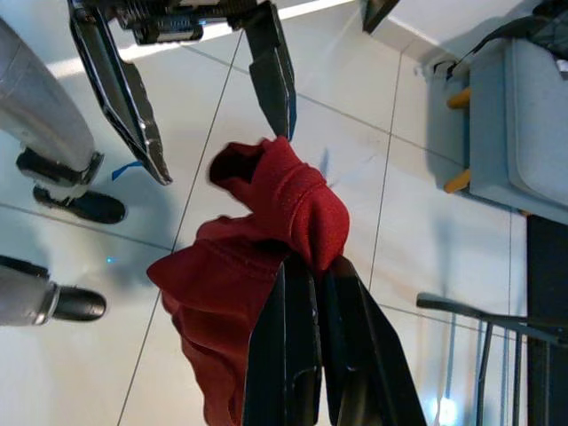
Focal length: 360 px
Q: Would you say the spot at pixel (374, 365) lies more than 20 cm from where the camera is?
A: no
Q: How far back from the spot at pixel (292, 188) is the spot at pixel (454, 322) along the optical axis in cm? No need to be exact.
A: ~99 cm
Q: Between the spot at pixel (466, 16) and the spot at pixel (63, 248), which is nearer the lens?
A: the spot at pixel (63, 248)
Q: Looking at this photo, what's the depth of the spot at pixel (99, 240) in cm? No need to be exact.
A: ~82 cm
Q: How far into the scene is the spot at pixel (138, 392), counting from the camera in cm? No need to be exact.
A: ~77 cm
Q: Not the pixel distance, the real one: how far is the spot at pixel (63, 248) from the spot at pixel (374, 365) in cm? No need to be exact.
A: ~87 cm
